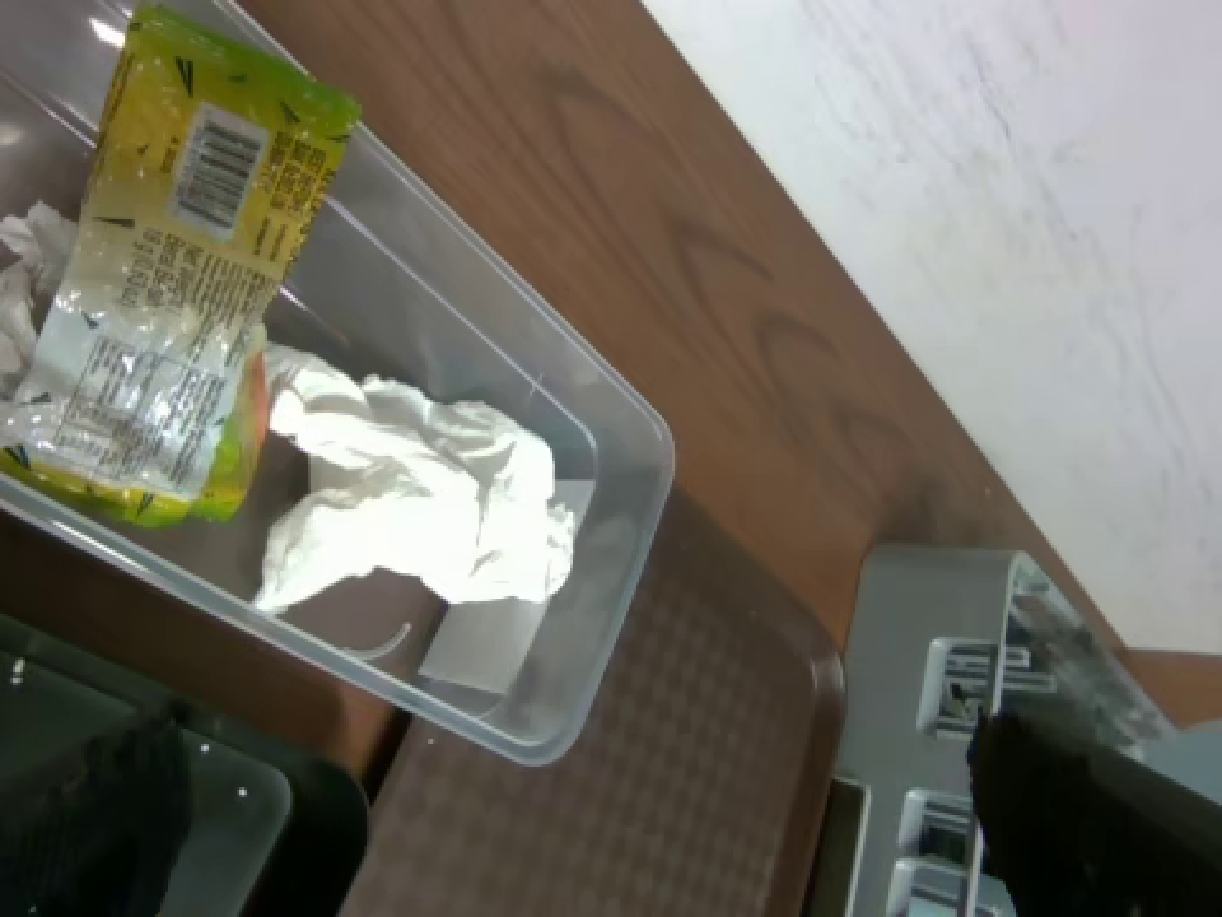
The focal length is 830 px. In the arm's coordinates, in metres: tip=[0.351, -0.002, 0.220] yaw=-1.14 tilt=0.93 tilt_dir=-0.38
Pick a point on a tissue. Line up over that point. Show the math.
Tissue: pixel (431, 508)
Where the gripper would land: (67, 629)
Gap right in the picture: about 0.094 m
Gap up in the picture: about 0.042 m
Picture right, in the arm's axes = (cos(yaw), sin(yaw)) = (cos(-1.14), sin(-1.14)) = (0.418, -0.909)
Picture up, in the arm's axes = (-sin(yaw), cos(yaw)) = (0.909, 0.418)
Move = gap right * picture right + gap up * picture up = 0.094 * (0.418, -0.909) + 0.042 * (0.909, 0.418) = (0.077, -0.068) m
Goal = tip + move = (0.351, -0.002) + (0.077, -0.068) = (0.428, -0.070) m
Distance to move = sqrt(0.077^2 + (-0.068)^2) = 0.103 m
Already lined up (within 0.02 m)? 0.103 >= 0.02, so no
